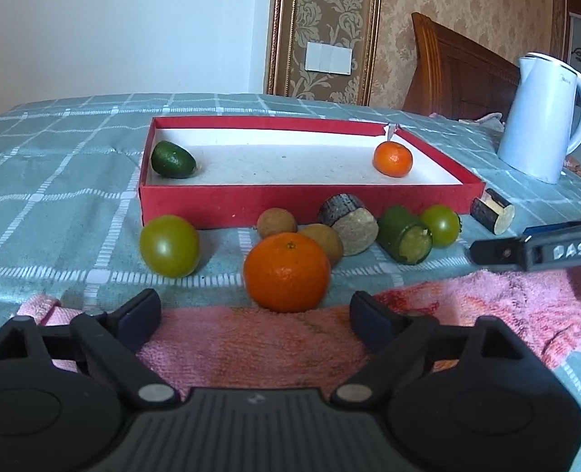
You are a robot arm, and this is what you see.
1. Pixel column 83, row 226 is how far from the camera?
Roughly 206 mm
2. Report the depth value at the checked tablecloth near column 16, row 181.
Roughly 246 mm
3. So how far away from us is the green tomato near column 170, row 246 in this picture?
Roughly 166 mm
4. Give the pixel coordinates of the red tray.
column 301, row 201
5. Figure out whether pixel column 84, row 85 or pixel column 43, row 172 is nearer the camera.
Pixel column 43, row 172
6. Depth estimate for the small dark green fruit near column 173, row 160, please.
Roughly 270 mm
